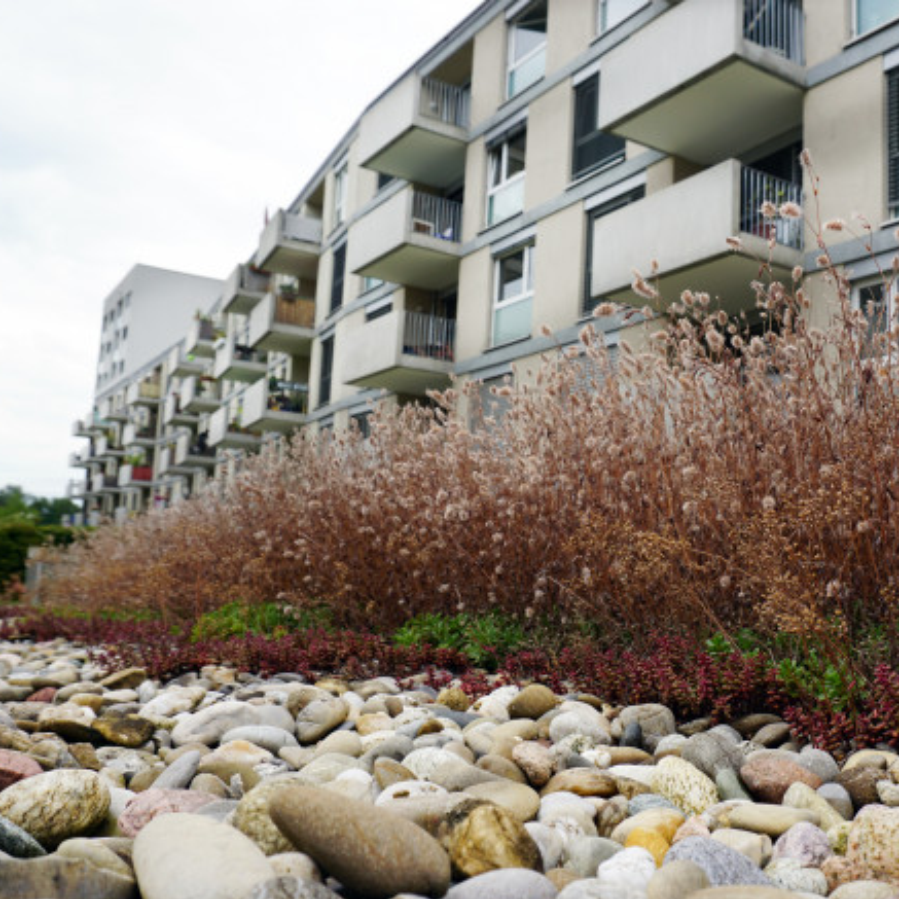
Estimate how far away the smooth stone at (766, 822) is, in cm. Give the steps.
Edges: (724, 815), (818, 823)
Real size ≈ 27.7 cm
Size in the image = √((818 - 724)² + (823 - 815)²) = 94 px
Focal length ≈ 890 px
Distance = focal length × real size / size in the image = 890 × 27.7 / 94 = 262.3 cm
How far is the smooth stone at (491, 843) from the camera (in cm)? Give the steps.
Edges: (441, 843), (537, 844)
Real size ≈ 24.4 cm
Size in the image = √((537 - 441)² + (844 - 843)²) = 96 px
Distance = focal length × real size / size in the image = 890 × 24.4 / 96 = 226.2 cm
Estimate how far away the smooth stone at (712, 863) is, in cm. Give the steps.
Edges: (681, 839), (772, 885)
Real size ≈ 25.6 cm
Size in the image = √((772 - 681)² + (885 - 839)²) = 102 px
Distance = focal length × real size / size in the image = 890 × 25.6 / 102 = 223.4 cm
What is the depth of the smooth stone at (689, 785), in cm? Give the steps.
Edges: (655, 764), (714, 806)
Real size ≈ 24.1 cm
Size in the image = √((714 - 655)² + (806 - 764)²) = 72 px
Distance = focal length × real size / size in the image = 890 × 24.1 / 72 = 297.9 cm
